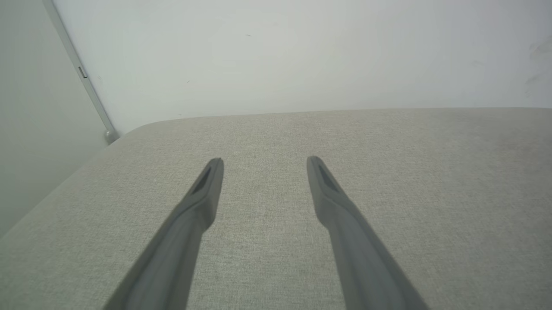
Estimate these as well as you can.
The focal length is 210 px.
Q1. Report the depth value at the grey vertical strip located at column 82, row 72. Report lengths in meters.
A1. 0.671 meters

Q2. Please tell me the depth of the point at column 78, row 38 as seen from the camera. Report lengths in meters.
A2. 0.622 meters

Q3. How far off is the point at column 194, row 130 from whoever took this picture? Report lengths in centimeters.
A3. 44.8 centimeters

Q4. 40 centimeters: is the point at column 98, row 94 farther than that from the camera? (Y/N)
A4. Y

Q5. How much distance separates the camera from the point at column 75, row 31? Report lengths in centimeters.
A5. 61.2 centimeters

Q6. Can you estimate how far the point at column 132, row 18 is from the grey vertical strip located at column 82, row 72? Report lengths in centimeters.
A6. 27.7 centimeters

